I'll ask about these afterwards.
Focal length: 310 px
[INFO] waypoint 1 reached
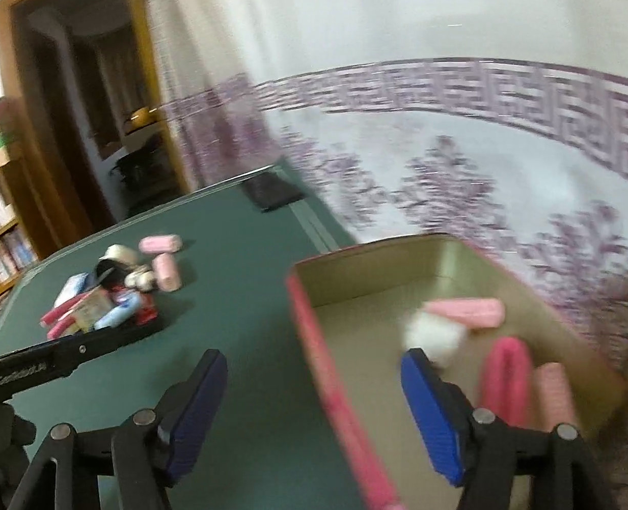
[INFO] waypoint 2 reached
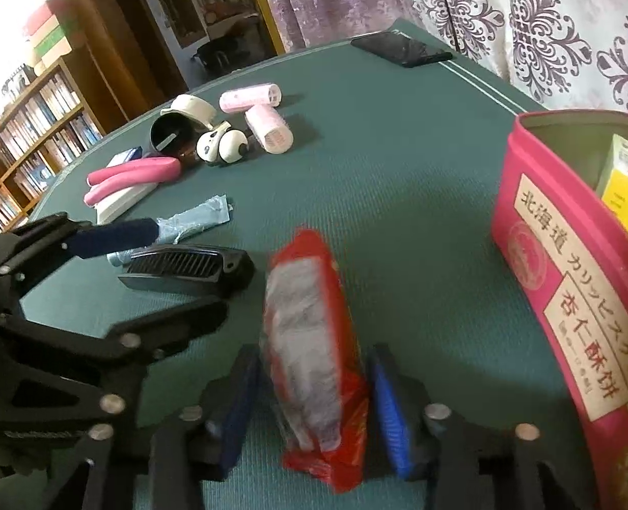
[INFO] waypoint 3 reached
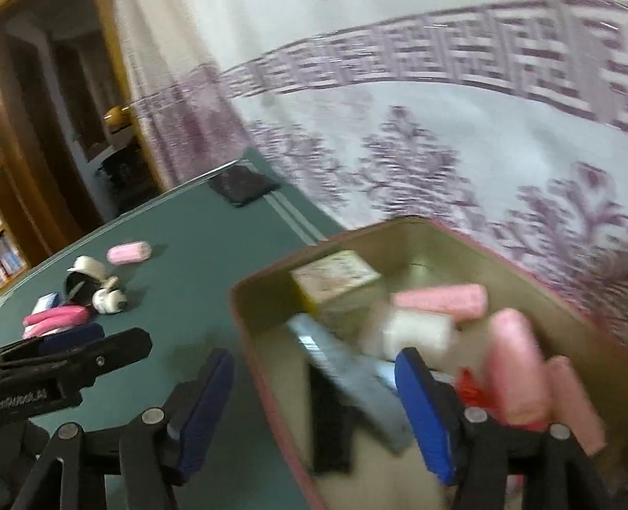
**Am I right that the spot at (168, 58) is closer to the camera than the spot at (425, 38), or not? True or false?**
false

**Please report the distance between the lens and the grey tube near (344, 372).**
178 millimeters

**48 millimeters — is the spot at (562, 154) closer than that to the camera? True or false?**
false

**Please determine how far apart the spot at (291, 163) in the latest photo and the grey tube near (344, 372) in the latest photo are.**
324 millimeters

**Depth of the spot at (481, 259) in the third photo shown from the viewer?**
215 millimeters

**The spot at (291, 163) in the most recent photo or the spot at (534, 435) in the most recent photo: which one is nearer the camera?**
the spot at (534, 435) in the most recent photo

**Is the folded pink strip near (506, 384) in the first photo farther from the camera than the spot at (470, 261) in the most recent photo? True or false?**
false

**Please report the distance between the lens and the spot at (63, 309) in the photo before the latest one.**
207 millimeters

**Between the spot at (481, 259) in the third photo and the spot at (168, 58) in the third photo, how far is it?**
701 millimeters

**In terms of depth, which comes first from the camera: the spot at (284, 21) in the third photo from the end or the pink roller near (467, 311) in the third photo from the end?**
the pink roller near (467, 311) in the third photo from the end

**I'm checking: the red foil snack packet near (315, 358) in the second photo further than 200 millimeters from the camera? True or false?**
false

